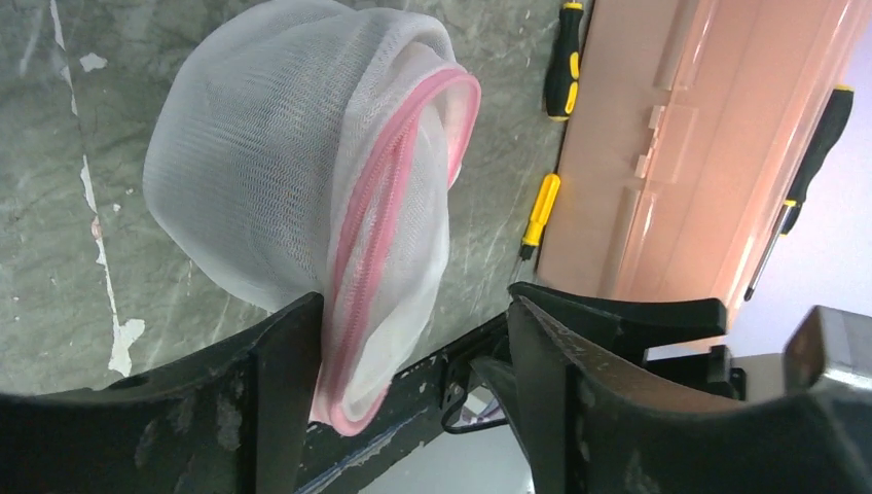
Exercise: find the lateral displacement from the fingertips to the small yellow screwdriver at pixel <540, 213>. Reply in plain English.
12.1 cm right to line up with the small yellow screwdriver at pixel <540, 213>.
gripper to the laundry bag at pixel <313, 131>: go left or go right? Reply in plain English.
The laundry bag? left.
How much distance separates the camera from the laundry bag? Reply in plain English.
I'd estimate 13.0 cm.
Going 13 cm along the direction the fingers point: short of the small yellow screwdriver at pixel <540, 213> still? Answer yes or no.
Yes.
